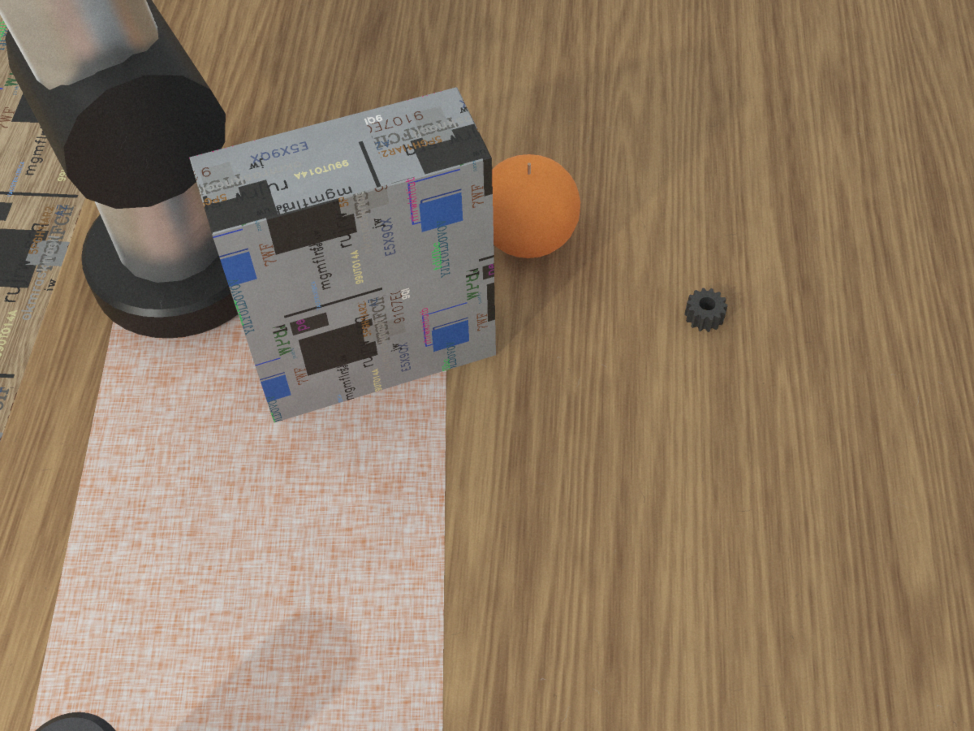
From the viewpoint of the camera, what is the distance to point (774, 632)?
751 mm

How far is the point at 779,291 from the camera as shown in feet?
2.96

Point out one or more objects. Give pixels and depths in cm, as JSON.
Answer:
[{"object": "box", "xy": [357, 249], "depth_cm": 72.3}]

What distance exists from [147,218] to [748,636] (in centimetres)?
49.1

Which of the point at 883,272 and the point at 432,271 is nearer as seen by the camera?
the point at 432,271

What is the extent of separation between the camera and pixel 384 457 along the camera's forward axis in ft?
2.71

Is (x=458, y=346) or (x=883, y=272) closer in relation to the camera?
(x=458, y=346)

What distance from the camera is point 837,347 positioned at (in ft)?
2.86

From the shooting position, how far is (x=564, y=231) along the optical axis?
0.89 metres

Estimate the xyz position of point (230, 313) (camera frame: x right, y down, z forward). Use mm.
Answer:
(-193, -39, 885)

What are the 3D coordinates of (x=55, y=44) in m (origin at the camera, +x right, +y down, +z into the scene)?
(-0.250, -0.186, 0.680)

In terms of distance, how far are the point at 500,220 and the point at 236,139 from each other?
0.27 meters

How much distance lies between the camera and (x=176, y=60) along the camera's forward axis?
2.386ft

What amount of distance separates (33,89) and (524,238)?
1.153 feet

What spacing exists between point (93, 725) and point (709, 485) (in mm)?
426

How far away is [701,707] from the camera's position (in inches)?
28.55

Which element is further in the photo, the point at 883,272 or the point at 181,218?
the point at 883,272

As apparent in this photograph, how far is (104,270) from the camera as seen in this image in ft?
2.88
